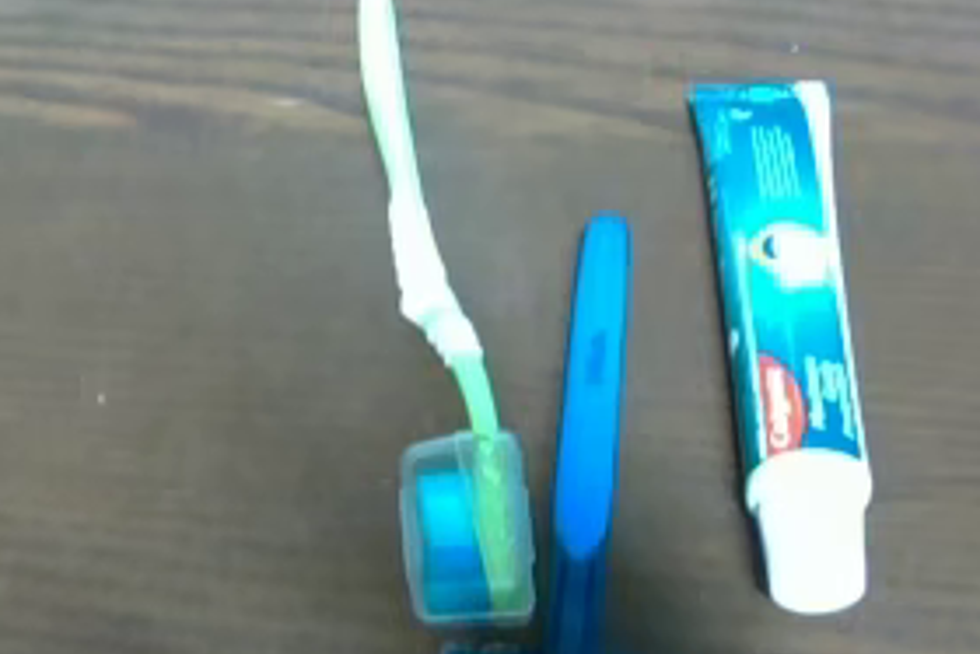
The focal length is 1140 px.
From the point of view of a person staring straight into this camera, is the toothpaste tube toward their right or left? left
Of the two upright gridlines in a rule-of-thirds overlay, which one, right or left, is more distant from the toothpaste tube? left
